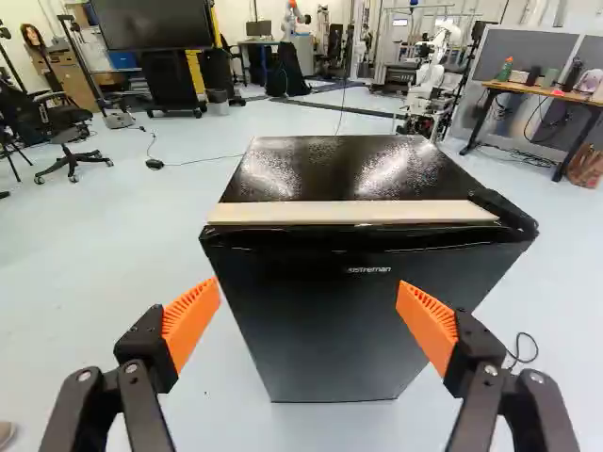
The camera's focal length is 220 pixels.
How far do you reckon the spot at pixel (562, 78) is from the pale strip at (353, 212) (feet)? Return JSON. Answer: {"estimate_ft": 10.7}
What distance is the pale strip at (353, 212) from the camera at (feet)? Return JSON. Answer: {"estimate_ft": 1.2}
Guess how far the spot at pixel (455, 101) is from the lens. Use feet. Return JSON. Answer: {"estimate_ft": 8.4}
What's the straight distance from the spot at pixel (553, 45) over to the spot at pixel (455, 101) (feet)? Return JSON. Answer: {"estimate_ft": 3.0}
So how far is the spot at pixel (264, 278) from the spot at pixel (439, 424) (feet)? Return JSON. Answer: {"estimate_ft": 2.9}
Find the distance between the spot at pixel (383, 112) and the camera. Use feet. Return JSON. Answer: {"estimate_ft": 13.4}
